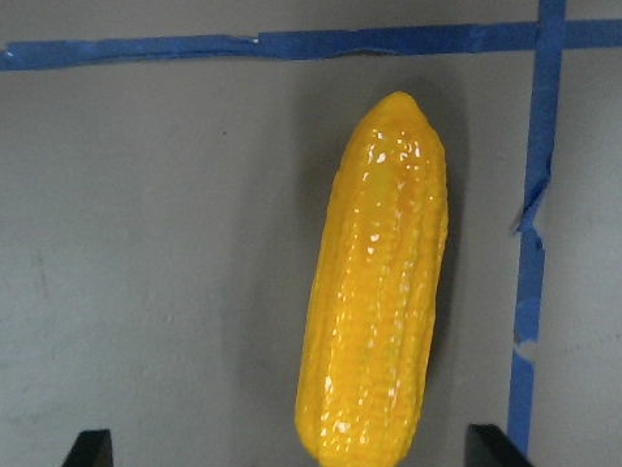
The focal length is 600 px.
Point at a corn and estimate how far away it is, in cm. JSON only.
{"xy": [384, 239], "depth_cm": 19.6}
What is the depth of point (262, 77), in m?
0.216
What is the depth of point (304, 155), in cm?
22.3
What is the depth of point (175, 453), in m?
0.253
